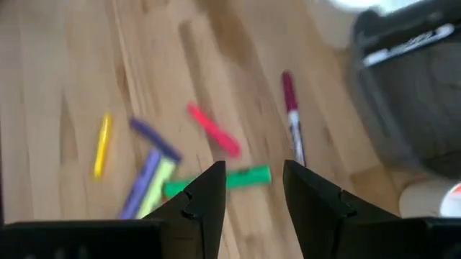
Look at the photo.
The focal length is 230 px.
1. If the dark marker at pixel (403, 47) were pushed to the left in the image, would it end up nearer the photo's centre?
yes
2. Which direction, right or left, do you sweep the red pen at pixel (291, 118) to get it farther from the gripper, as the camera sees it?
right
3. From the camera's view, can you rule out the red pen at pixel (291, 118) being to the left of the dark marker at pixel (403, 47)?
no
